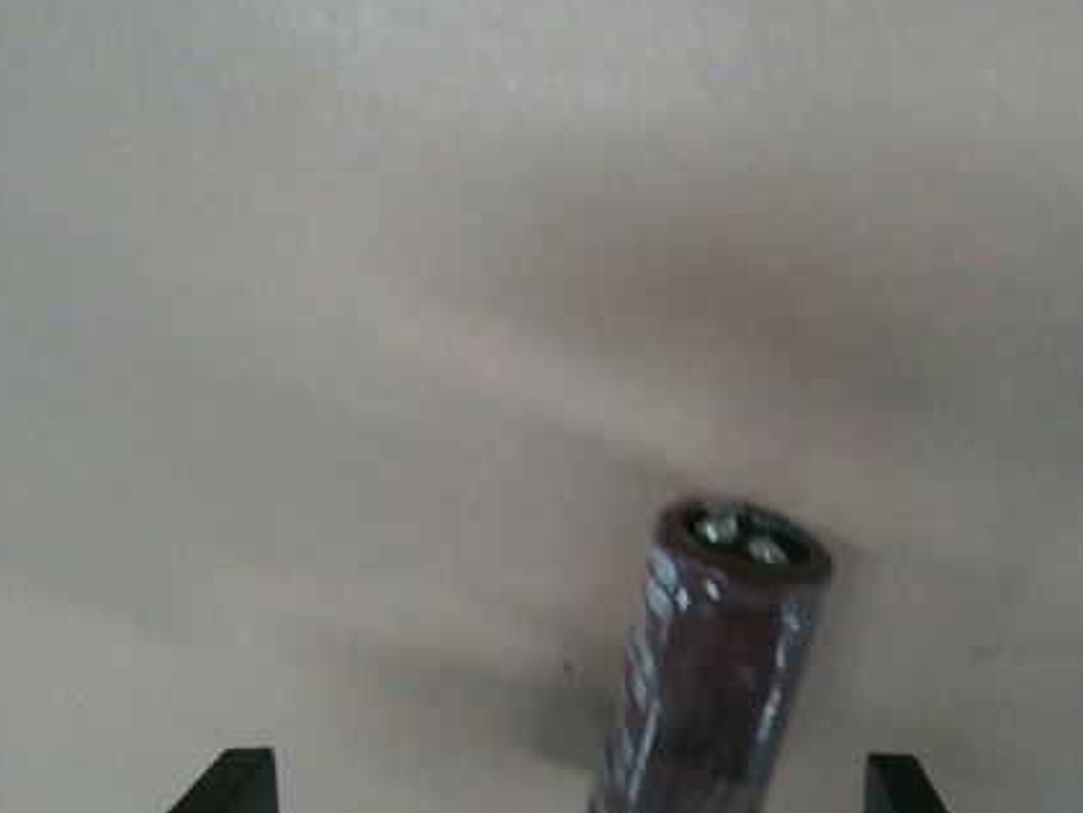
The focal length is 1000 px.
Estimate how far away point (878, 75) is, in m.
0.15
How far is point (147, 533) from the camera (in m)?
0.19
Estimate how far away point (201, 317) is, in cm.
17.7
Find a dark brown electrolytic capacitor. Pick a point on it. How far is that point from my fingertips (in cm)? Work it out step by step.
Where the fingertips would meet: at (570, 807), depth ≈ 16.4 cm
Dark brown electrolytic capacitor: at (737, 575), depth ≈ 15.2 cm
Forward = object depth − fingertip depth = 15.2 − 16.4 = -1.2 cm
Right of the fingertips ≈ 2.6 cm
Down from the fingertips ≈ -4.0 cm
Total distance = √(forward² + right² + down²) = √((-1.2)² + 2.6² + (-4.0)²) = 4.9 cm
